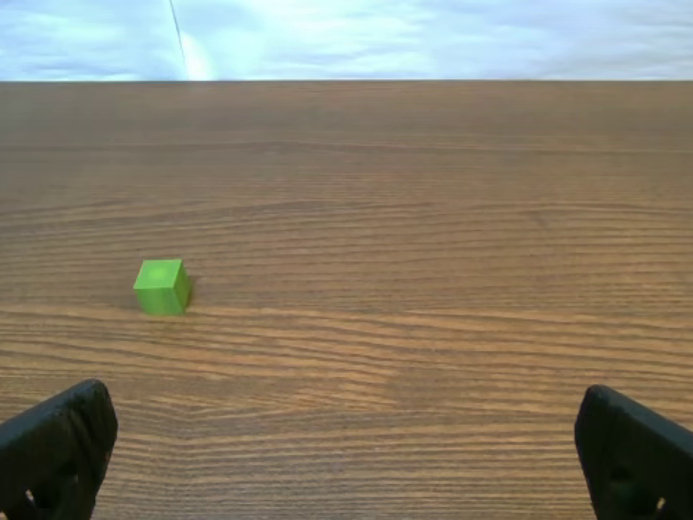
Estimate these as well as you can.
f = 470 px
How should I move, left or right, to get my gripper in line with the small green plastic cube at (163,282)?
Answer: left
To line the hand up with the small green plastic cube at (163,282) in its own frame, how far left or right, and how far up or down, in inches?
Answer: left 4.8 inches and down 3.3 inches
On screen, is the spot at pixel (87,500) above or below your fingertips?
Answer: below
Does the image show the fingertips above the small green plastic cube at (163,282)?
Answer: no
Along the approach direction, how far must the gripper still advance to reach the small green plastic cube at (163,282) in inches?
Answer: roughly 7.6 inches
